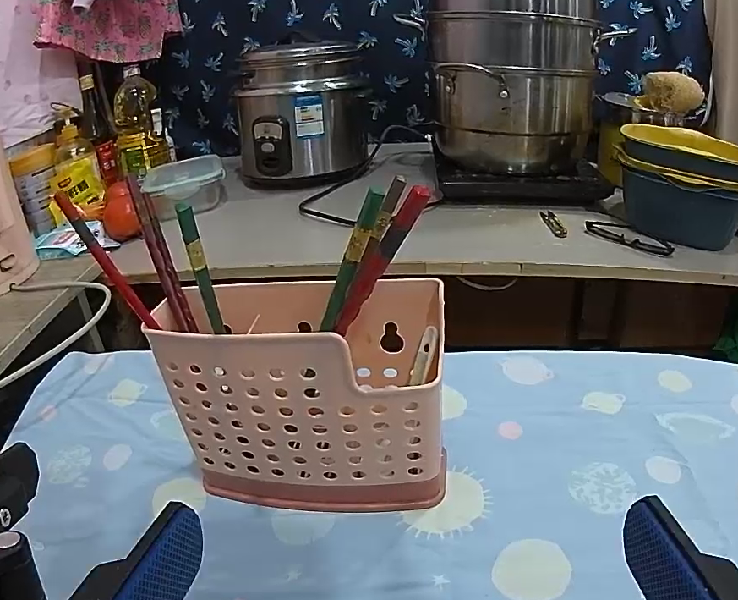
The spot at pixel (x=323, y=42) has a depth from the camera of 85cm.
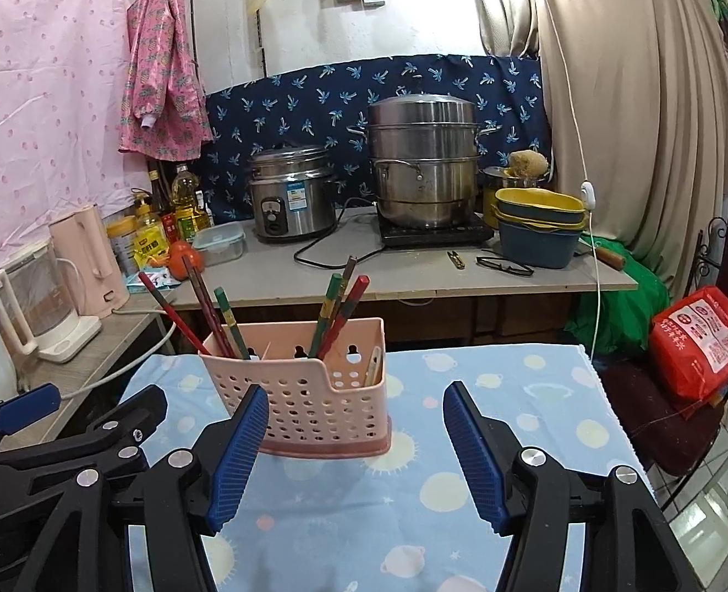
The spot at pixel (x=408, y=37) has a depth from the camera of 95cm.
